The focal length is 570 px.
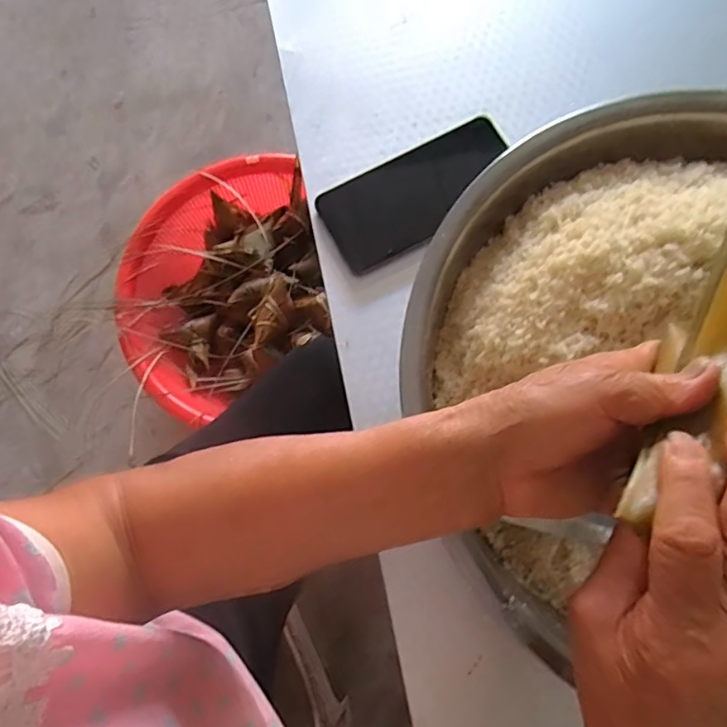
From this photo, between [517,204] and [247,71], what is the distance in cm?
92.9

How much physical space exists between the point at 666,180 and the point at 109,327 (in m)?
0.751

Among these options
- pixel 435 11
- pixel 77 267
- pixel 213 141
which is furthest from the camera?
pixel 213 141

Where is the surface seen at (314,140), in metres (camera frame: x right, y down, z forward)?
(-0.042, -0.192, 0.489)

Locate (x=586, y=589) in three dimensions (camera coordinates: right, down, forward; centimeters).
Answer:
(9.2, 9.4, 23.4)

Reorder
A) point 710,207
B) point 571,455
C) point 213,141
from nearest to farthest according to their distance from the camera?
point 571,455, point 710,207, point 213,141

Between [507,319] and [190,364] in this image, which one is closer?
[507,319]

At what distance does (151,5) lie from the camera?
1.163 meters

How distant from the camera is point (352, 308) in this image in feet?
1.499

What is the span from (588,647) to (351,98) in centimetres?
45.0

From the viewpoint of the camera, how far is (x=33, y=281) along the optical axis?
102.4 centimetres

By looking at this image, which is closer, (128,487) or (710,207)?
(128,487)

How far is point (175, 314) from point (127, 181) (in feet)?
1.065

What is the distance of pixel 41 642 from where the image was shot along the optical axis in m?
0.188

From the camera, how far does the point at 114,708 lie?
0.761 feet

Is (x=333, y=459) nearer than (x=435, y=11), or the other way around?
(x=333, y=459)

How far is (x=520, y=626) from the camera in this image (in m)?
0.298

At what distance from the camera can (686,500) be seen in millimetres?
200

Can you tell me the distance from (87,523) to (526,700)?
0.310 m

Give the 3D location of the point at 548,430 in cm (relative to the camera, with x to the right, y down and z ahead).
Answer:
(7.7, 2.8, 23.5)

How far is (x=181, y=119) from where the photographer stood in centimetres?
111.5

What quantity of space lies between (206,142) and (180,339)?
46.4 cm

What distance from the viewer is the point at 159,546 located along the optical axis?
0.871 feet
